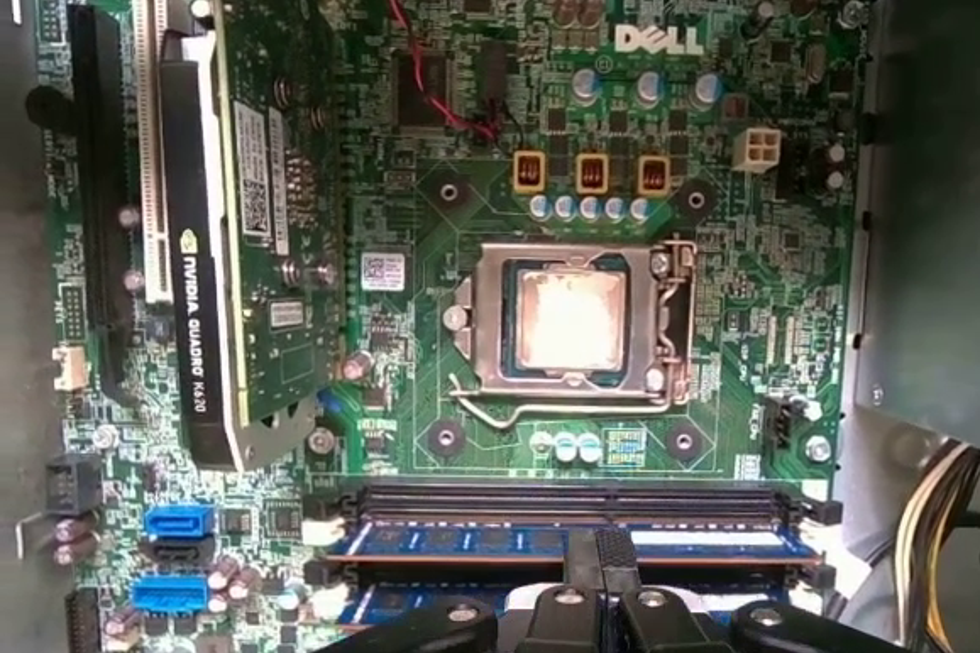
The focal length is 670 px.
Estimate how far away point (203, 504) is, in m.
0.210
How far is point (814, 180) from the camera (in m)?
0.203
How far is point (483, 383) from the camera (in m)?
0.204
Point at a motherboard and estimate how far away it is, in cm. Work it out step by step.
Location: (464, 222)
Opposite edges: (56, 317), (845, 317)
Size in pixels = 845 - 56 = 789 px
Real size ≈ 24.3 cm
Depth = focal length × real size / size in pixels = 670 × 24.3 / 789 = 20.6 cm
